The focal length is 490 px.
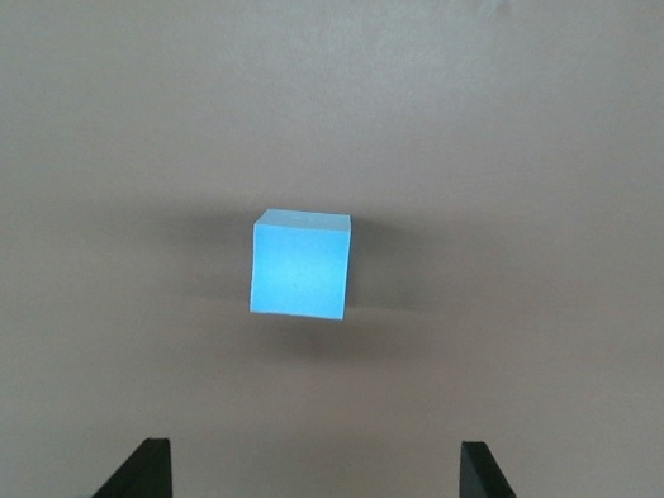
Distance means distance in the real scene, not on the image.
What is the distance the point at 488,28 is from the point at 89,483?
1.628 feet

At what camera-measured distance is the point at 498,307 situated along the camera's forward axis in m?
0.386

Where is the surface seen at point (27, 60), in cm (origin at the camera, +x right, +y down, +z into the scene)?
(-20.8, -12.9, 34.4)

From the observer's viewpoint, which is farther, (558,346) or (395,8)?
(558,346)

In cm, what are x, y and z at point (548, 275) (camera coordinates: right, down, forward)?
(17.0, 2.1, 37.8)

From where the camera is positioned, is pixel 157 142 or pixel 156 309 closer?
pixel 157 142

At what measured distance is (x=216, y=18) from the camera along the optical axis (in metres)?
0.335

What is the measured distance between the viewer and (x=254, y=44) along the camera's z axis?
33.9cm

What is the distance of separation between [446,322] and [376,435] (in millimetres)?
119

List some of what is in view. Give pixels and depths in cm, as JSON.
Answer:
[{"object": "blue block", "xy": [303, 264], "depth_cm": 30.8}]

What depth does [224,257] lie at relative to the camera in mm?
379

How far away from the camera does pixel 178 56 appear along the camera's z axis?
34.2 centimetres

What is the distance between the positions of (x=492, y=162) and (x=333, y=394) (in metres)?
0.225

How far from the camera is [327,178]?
36.1 cm

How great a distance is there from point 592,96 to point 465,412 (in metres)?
0.267

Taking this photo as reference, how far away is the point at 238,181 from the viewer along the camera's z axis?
36.4 centimetres

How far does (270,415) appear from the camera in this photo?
0.416 metres

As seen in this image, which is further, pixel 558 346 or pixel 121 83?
pixel 558 346
